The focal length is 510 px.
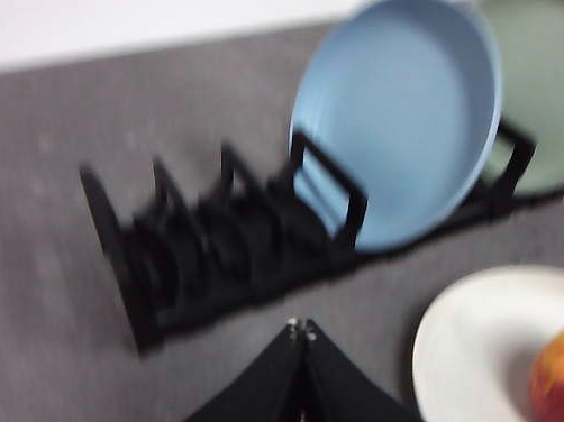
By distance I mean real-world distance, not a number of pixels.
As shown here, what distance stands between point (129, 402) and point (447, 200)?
0.240 metres

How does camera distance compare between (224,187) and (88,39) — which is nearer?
(224,187)

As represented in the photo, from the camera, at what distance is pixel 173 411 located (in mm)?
312

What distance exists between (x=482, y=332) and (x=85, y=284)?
0.961ft

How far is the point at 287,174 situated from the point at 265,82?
24.7 cm

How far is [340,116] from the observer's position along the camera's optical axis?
44.3cm

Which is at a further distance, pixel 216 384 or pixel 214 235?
pixel 214 235

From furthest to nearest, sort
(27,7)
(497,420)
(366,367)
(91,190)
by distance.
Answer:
1. (27,7)
2. (91,190)
3. (366,367)
4. (497,420)

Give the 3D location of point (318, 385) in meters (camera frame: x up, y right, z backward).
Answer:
(-0.033, 0.007, -0.094)

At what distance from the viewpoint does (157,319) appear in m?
0.341

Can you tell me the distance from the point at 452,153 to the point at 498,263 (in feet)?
0.392

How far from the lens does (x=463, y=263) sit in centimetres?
41.4

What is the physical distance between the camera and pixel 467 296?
36.5cm

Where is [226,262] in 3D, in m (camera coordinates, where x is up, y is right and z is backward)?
(-0.039, -0.042, -0.386)

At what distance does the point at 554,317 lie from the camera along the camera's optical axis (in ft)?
1.191

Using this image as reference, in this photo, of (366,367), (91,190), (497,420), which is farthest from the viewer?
(91,190)

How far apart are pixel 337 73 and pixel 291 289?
192mm

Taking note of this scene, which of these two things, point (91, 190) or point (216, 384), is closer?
point (216, 384)

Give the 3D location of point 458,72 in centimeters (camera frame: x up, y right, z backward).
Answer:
(9.9, 12.6, -36.4)

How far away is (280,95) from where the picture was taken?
62.7cm

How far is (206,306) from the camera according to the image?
35.0cm

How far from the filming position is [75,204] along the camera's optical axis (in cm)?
45.9

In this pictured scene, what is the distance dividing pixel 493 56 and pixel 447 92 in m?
0.044
